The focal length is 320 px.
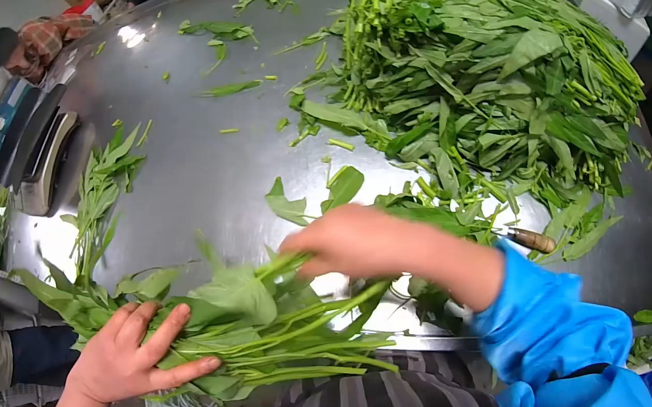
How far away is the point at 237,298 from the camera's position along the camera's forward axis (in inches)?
10.46

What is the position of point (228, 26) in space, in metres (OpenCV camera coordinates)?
(-0.269, -0.514, 0.776)

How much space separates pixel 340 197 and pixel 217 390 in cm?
38.2

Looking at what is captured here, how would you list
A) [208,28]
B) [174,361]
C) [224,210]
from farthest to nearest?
[208,28], [224,210], [174,361]

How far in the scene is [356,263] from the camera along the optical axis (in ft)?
0.888

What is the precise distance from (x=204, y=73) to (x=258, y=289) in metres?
0.657

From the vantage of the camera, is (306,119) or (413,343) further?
(306,119)

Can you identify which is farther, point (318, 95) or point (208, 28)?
point (208, 28)

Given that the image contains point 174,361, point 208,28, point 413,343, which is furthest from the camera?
point 208,28

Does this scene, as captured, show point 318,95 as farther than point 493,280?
Yes

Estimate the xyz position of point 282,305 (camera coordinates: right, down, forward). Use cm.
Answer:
(-4.9, 11.4, 34.3)

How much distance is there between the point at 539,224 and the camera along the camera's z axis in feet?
1.549

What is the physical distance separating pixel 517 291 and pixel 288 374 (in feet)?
0.805

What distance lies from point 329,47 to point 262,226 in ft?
1.493

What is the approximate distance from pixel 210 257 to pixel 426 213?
0.349m

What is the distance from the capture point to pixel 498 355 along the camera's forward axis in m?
0.253

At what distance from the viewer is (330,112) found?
595 mm

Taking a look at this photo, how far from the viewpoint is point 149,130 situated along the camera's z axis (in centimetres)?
70.0

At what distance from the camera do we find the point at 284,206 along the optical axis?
1.841ft

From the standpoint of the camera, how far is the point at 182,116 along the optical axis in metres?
0.686

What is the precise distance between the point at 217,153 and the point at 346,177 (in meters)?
0.278

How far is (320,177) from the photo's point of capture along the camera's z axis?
0.571 m

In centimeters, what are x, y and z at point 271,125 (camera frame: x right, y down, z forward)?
(-10.9, -16.1, 62.7)
